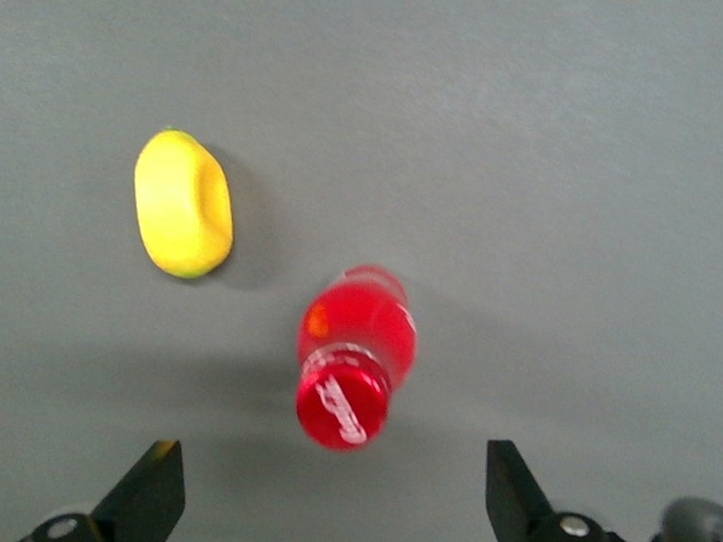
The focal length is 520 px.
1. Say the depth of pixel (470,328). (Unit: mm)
325 mm
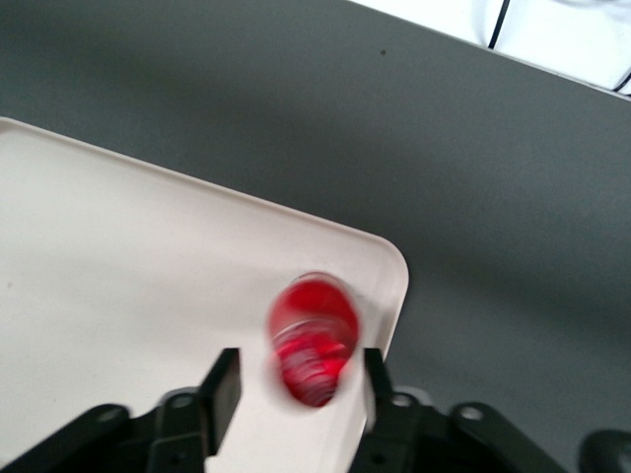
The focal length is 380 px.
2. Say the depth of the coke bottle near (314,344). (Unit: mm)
165 mm
